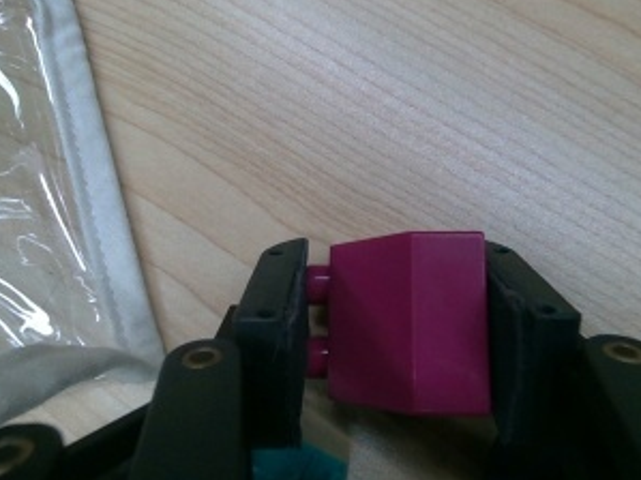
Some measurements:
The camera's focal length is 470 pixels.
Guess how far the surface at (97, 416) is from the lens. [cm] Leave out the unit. 11.3
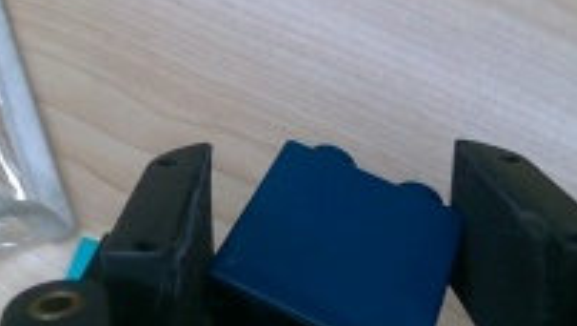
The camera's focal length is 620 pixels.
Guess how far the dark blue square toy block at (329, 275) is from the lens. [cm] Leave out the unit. 9.0
